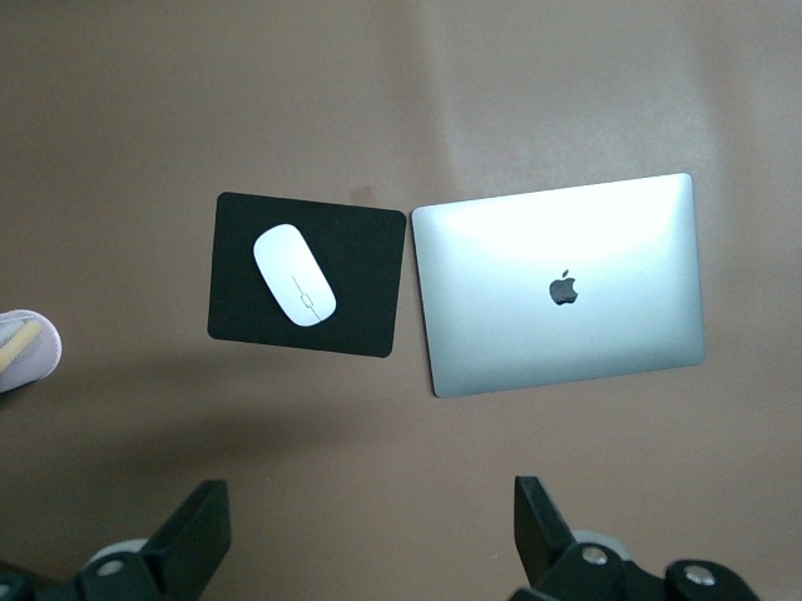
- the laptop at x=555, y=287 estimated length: 29.9 centimeters.
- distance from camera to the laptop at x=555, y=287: 52.5 centimeters.
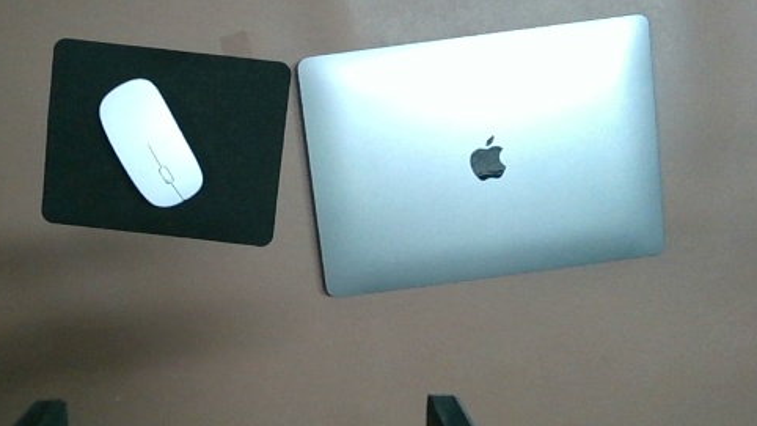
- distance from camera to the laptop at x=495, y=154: 52.5 centimeters.
